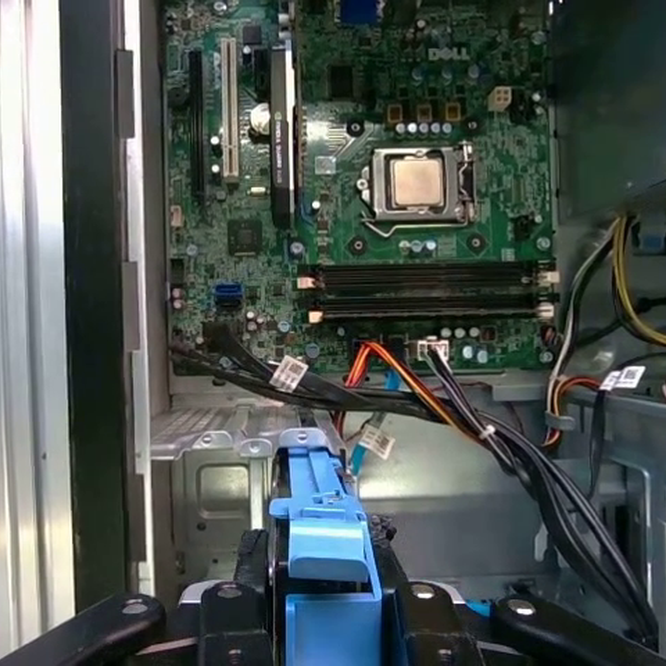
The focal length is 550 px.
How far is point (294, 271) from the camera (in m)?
0.343
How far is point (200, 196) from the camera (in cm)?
34.2
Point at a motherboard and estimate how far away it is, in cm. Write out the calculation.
Pixel: (360, 179)
Opposite edges: (168, 186), (551, 186)
Apparent span = 551 - 168 = 383 px
True span ~ 24.2 cm
Depth = focal length * true span / apparent span = 550 * 24.2 / 383 = 34.8 cm
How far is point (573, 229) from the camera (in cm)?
35.7
